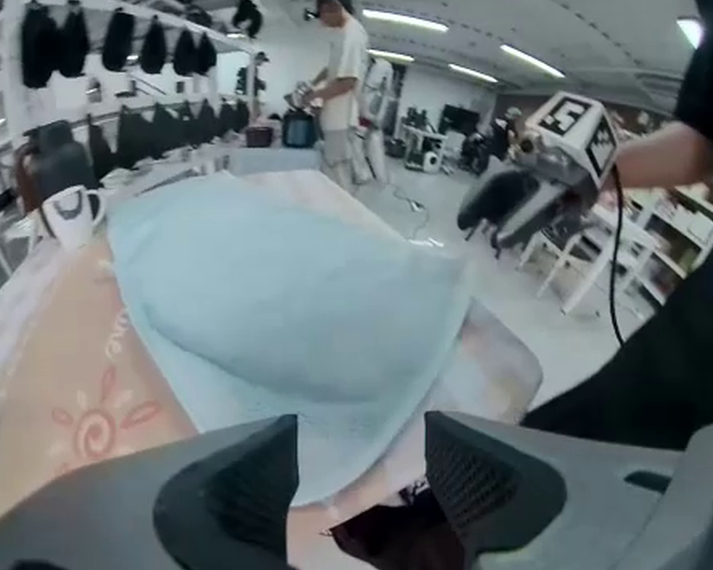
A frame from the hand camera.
1. Range to the spot at (349, 455)? Reply in plain English.
The distance from the camera to the spot at (349, 455) is 0.132 m.
2. Range to the person @ (347, 82)? Reply in plain English.
The distance from the camera to the person @ (347, 82) is 1.212 m.
3. Range to the towel @ (278, 315)? Reply in plain English.
The distance from the camera to the towel @ (278, 315) is 0.221 m.
4. Range to the spot at (503, 310)? Reply in plain English.
The distance from the camera to the spot at (503, 310) is 1.497 m.
